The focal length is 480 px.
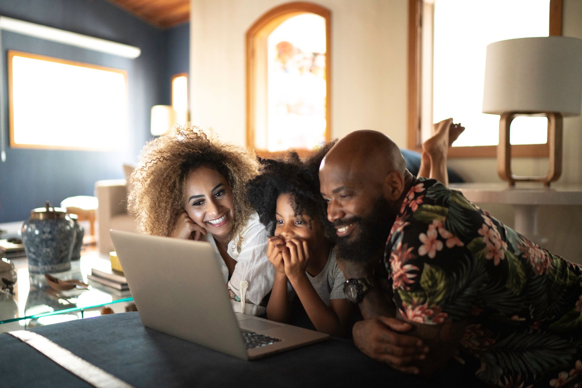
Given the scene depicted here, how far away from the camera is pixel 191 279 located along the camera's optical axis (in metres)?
0.91

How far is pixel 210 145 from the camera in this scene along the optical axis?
5.58ft

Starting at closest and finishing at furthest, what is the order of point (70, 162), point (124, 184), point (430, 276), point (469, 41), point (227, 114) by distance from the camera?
point (430, 276), point (469, 41), point (124, 184), point (227, 114), point (70, 162)

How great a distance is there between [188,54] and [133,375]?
702 centimetres

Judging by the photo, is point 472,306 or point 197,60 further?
point 197,60

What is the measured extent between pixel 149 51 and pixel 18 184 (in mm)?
2802

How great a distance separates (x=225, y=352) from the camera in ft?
3.05

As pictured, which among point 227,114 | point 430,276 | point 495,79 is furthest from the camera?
point 227,114

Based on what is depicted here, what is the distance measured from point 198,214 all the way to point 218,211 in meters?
0.08

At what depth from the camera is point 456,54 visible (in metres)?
3.50

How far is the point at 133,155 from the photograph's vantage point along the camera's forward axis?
750cm

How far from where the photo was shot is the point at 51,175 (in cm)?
643

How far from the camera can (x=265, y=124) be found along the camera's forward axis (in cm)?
501

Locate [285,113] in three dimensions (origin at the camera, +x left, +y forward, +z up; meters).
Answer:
(0.05, 5.03, 0.84)

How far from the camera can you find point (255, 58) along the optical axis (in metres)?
4.82

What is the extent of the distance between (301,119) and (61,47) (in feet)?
12.2

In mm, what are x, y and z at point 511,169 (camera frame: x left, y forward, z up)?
(-1243, 2727, 139)

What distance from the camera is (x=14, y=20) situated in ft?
19.1

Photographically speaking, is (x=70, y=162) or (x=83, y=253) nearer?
(x=83, y=253)

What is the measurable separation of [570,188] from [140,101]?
6.43 metres

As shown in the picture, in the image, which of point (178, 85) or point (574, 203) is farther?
point (178, 85)

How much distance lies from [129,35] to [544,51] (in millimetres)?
6392

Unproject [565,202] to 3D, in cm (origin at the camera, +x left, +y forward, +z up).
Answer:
(-113, 199, -3)
